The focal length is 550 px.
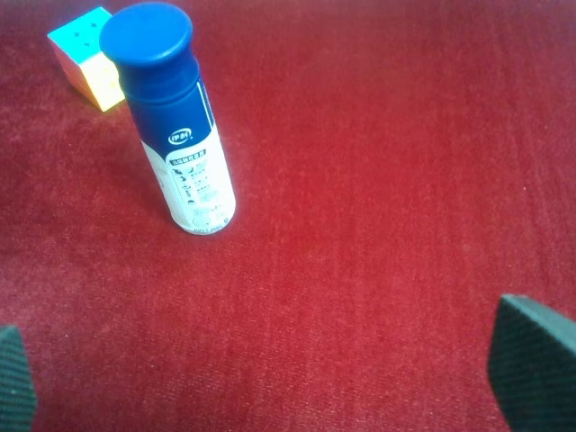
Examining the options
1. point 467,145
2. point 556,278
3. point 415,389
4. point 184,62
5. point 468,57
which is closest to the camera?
point 184,62

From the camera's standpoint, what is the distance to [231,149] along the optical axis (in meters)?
0.488

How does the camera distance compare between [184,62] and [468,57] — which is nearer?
[184,62]

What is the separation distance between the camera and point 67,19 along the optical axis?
0.600m

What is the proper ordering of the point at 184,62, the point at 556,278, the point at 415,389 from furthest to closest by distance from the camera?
the point at 556,278 > the point at 415,389 > the point at 184,62

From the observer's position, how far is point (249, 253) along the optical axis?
431 millimetres

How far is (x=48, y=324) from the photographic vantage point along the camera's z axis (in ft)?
1.332

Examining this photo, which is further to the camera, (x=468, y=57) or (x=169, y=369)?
(x=468, y=57)

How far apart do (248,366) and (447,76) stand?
33.1cm

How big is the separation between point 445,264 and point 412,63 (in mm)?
221

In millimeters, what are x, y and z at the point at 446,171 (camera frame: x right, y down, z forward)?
(129, -48, 466)

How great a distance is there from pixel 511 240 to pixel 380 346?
136mm

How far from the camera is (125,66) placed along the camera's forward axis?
297 millimetres

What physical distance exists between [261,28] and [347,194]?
228 mm

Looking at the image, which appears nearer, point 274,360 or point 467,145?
point 274,360

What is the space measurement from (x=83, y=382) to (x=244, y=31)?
1.230 ft

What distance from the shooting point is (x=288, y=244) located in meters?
0.434

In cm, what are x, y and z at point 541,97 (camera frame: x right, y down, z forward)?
(22.6, -11.9, 50.8)

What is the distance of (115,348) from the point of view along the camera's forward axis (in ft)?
1.293

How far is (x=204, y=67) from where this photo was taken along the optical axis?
1.796 feet

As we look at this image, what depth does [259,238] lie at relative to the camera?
438mm

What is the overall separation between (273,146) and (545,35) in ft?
0.986

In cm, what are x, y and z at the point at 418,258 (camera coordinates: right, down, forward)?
(9.5, 2.4, 42.3)
